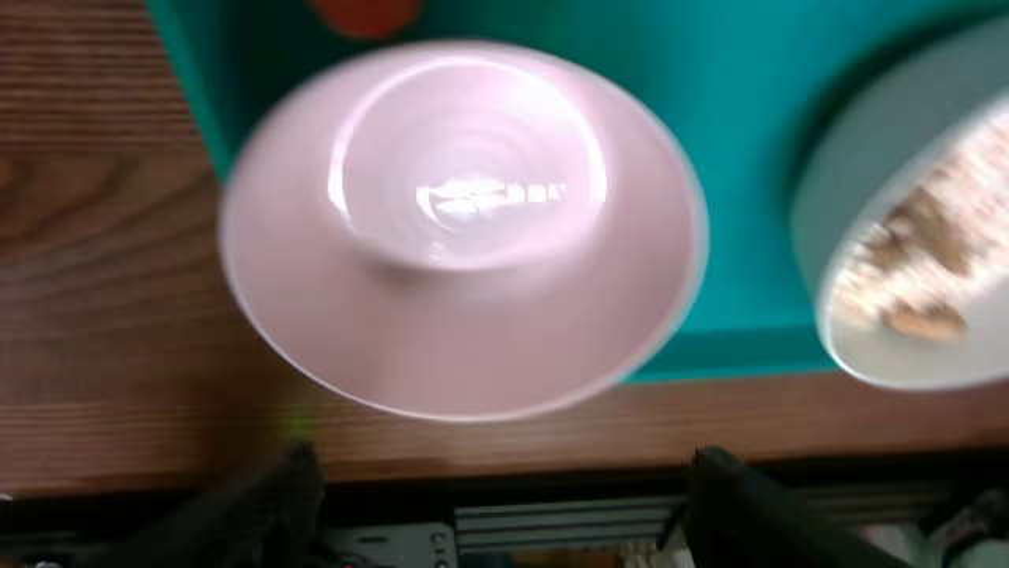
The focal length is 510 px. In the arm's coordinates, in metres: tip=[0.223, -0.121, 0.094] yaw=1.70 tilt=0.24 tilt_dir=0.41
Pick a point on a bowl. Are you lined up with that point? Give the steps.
Bowl: at (464, 215)
Where the gripper would land: (484, 199)
Gap right in the image ≈ -0.007 m
Gap up in the image ≈ -0.006 m
Image right, in the arm's axes = (cos(yaw), sin(yaw)) = (cos(1.70), sin(1.70)) = (-0.129, 0.992)
Image up, in the arm's axes = (-sin(yaw), cos(yaw)) = (-0.992, -0.129)
Move = gap right × image right + gap up × image up = -0.007 × (-0.129, 0.992) + (-0.006) × (-0.992, -0.129) = (0.007, -0.006) m
Goal = tip + move = (0.223, -0.121) + (0.007, -0.006) = (0.230, -0.127) m
Distance to move = √(0.007² + (-0.006)²) = 0.009 m
Lined up (within 0.02 m)? 0.009 < 0.02, so yes
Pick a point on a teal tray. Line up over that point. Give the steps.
Teal tray: at (744, 68)
Where the gripper would land: (484, 199)
Gap right in the image ≈ 0.077 m
Gap up in the image ≈ 0.041 m
Image right, in the arm's axes = (cos(yaw), sin(yaw)) = (cos(1.70), sin(1.70)) = (-0.129, 0.992)
Image up, in the arm's axes = (-sin(yaw), cos(yaw)) = (-0.992, -0.129)
Move = gap right × image right + gap up × image up = 0.077 × (-0.129, 0.992) + 0.041 × (-0.992, -0.129) = (-0.051, 0.071) m
Goal = tip + move = (0.223, -0.121) + (-0.051, 0.071) = (0.172, -0.050) m
Distance to move = √((-0.051)² + 0.071²) = 0.087 m
Lined up before the move (within 0.02 m)? 0.087 ≥ 0.02, so no
